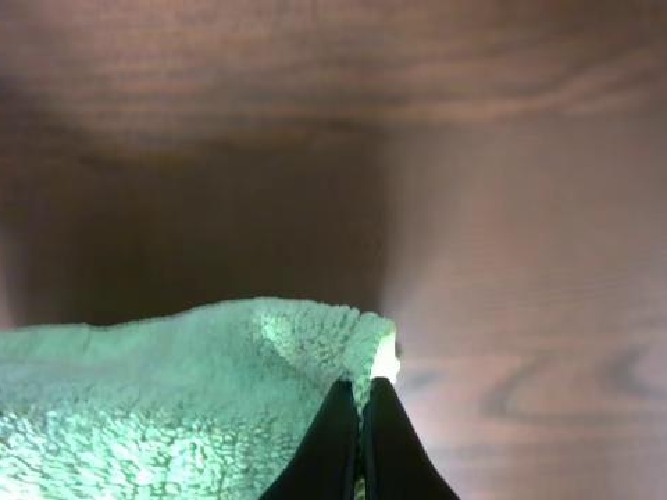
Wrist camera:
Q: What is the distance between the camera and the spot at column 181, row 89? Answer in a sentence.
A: That's 32.1 cm.
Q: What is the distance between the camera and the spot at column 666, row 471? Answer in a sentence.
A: That's 33.5 cm.
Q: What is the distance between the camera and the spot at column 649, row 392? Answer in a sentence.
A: That's 32.9 cm.
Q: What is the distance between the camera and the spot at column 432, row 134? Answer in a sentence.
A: That's 31.8 cm.
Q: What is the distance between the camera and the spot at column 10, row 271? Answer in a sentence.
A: That's 33.7 cm.
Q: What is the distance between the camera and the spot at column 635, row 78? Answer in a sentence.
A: That's 30.9 cm.
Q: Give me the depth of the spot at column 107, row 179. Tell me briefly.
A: Roughly 32.8 cm from the viewpoint.
